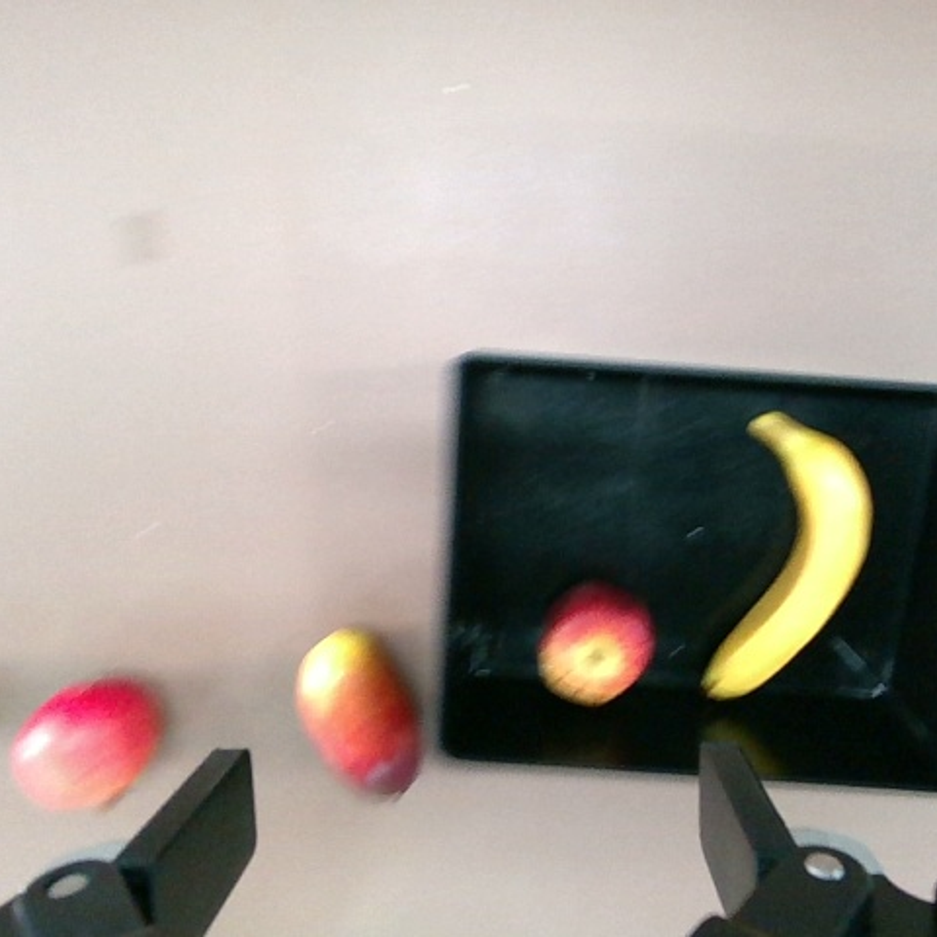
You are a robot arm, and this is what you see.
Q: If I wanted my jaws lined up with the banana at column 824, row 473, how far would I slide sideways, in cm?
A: My estimate is 19.0 centimeters right.
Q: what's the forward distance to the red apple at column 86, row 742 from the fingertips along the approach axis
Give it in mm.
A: 303 millimeters from the fingertips.
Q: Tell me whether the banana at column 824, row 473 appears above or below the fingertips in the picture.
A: The banana at column 824, row 473 appears above the fingertips in the picture.
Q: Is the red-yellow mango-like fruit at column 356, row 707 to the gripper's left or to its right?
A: From what I can see, left.
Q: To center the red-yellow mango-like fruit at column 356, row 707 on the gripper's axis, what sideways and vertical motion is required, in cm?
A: Go 10.3 centimeters left and 11.6 centimeters down.
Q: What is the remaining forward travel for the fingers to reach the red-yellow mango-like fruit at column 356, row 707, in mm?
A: 317 millimeters ahead.
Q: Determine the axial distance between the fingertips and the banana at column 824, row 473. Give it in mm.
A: That'd be 302 millimeters.
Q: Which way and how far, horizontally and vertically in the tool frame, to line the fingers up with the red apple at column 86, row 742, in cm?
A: Shift 27.2 centimeters left and 13.4 centimeters down.
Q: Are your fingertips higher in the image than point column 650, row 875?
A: Yes.
